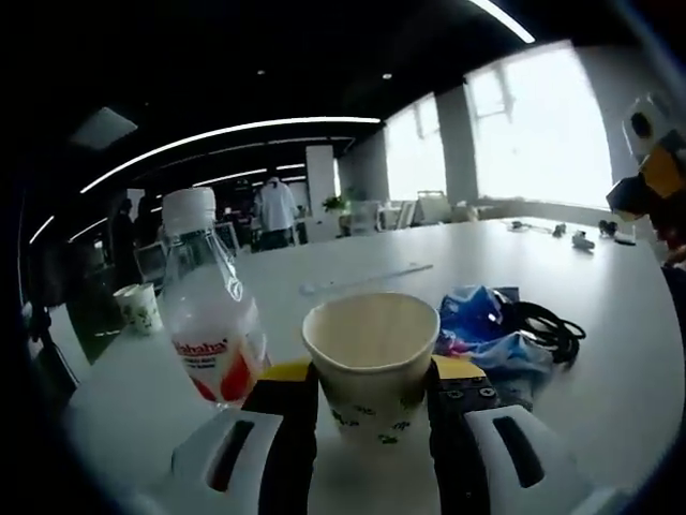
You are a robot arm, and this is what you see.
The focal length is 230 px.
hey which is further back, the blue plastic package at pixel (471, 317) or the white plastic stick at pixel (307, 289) white plastic stick
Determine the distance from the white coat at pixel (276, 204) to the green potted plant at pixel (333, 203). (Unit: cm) 117.1
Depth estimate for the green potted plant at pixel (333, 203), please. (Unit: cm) 347.5
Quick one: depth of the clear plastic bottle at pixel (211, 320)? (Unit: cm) 8.6
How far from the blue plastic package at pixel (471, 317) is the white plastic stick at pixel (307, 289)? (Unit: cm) 31.6
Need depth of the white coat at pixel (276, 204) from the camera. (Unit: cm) 247.5
